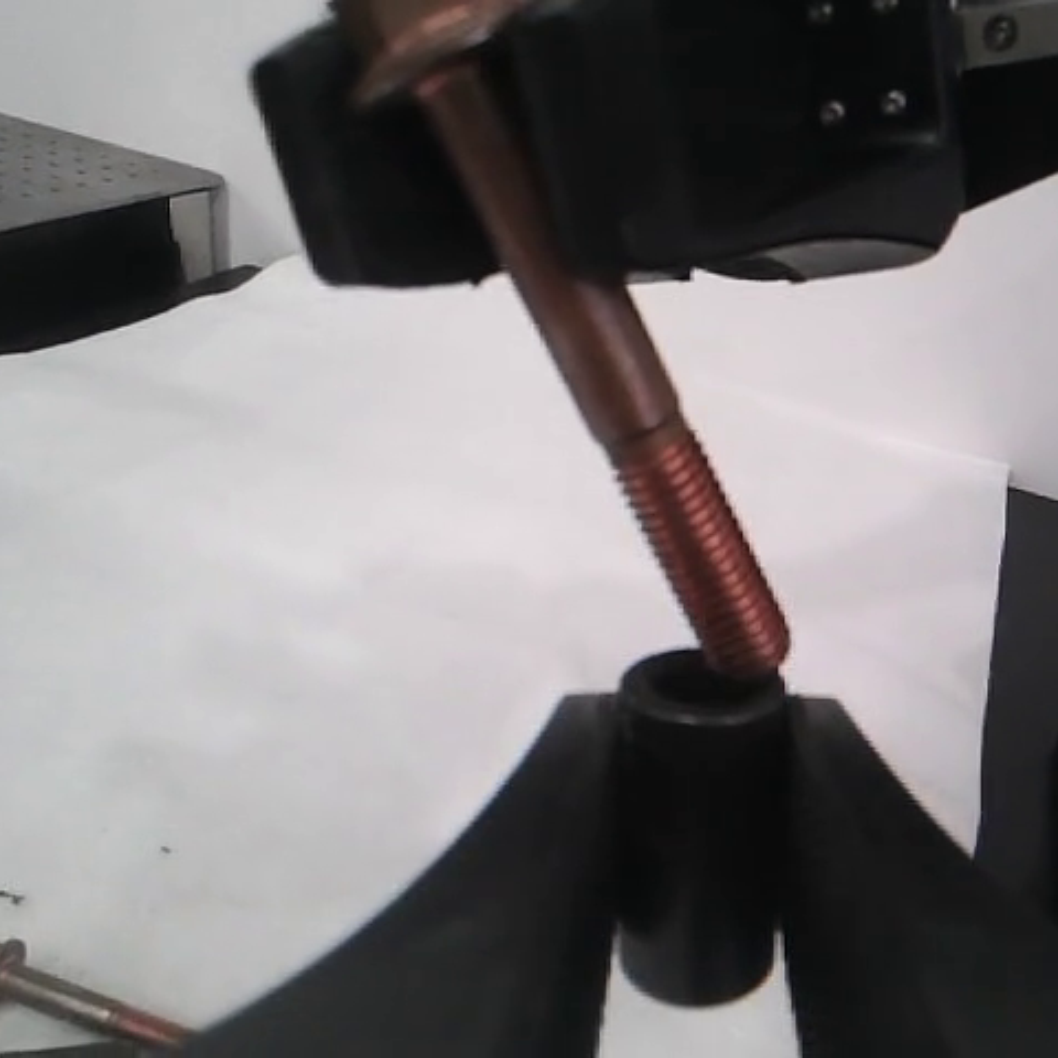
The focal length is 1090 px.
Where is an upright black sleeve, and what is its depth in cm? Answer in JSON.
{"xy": [699, 838], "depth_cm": 10.5}
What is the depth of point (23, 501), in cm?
53.8
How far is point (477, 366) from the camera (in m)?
0.740
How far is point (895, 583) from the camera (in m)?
0.602
